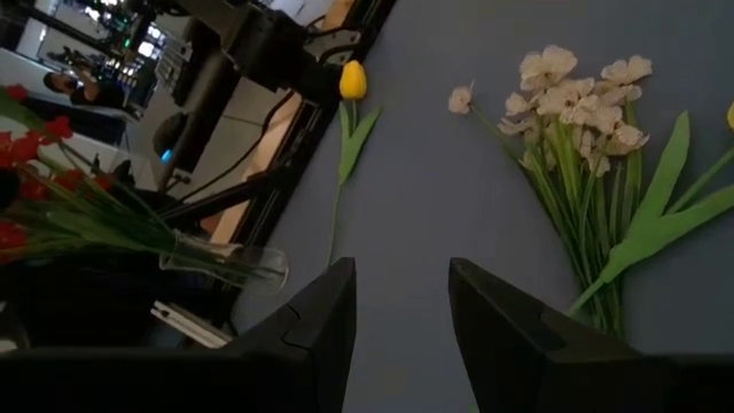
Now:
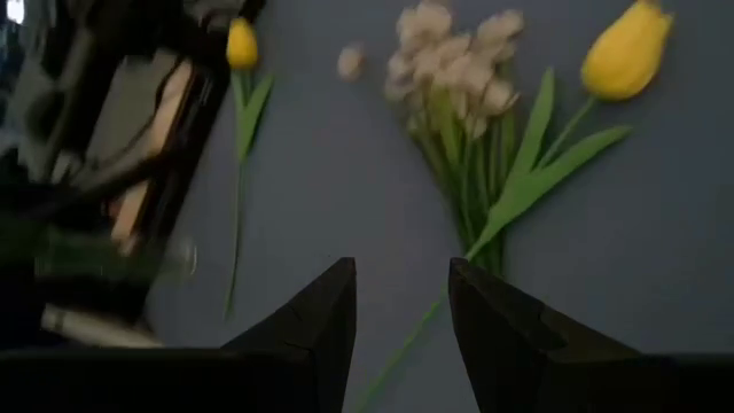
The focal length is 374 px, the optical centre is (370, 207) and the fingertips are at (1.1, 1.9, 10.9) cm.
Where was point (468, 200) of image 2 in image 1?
[586, 239]
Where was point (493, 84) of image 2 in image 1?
[623, 123]
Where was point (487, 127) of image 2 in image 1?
[611, 168]
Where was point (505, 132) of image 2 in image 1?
[630, 174]
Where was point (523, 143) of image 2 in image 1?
[651, 187]
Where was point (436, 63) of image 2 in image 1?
[560, 101]
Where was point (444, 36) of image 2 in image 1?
[565, 80]
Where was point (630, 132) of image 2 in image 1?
out of view
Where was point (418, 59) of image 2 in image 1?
[537, 98]
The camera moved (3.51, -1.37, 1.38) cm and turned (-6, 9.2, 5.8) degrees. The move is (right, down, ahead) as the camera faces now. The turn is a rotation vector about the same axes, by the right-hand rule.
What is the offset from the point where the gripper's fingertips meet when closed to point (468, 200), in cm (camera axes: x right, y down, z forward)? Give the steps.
Match in image 1: (586, 239)
Lens distortion: small
With the camera's turn undone = (586, 239) rotated by (6, -9.2, -5.8) degrees = (512, 181)
Parallax in x = 512 − 468 = 44 px
Pixels from centre = 512 − 370 = 142 px
Depth = (focal length × move right − pixels from centre × move ahead) ÷ parallax = (374 × 3.51 − 142 × 1.38) ÷ 44 = (1312.74 − 195.96) ÷ 44 = 1116.78 ÷ 44 = 25.4 cm
Right of the camera = (x − centre x) × depth ÷ focal length = (468 − 370) × 25.4 ÷ 374 = 6.7 cm
Down from the camera = (y − centre y) × depth ÷ focal length = (200 − 207) × 25.4 ÷ 374 = -0.5 cm
From the fingertips = (right, down, depth) − fingertips = (6.7, -0.5, 25.4) − (1.1, 1.9, 10.9) = (5.6, -2.4, 14.5) cm
Between the fingers? no
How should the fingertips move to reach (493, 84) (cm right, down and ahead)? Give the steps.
Match in image 1: (623, 123)
Lens distortion: small
With the camera's turn undone = (623, 123) rotated by (6, -9.2, -5.8) degrees = (539, 69)
Parallax in x = 539 − 493 = 46 px
Pixels from centre = 539 − 370 = 169 px
Depth = (focal length × move right − pixels from centre × move ahead) ÷ parallax = (374 × 3.51 − 169 × 1.38) ÷ 46 = (1312.74 − 233.22) ÷ 46 = 1079.52 ÷ 46 = 23.5 cm
Right of the camera = (x − centre x) × depth ÷ focal length = (493 − 370) × 23.5 ÷ 374 = 7.7 cm
Down from the camera = (y − centre y) × depth ÷ focal length = (84 − 207) × 23.5 ÷ 374 = -7.7 cm
From the fingertips = (right, down, depth) − fingertips = (7.7, -7.7, 23.5) − (1.1, 1.9, 10.9) = (6.6, -9.6, 12.6) cm
Between the fingers? no
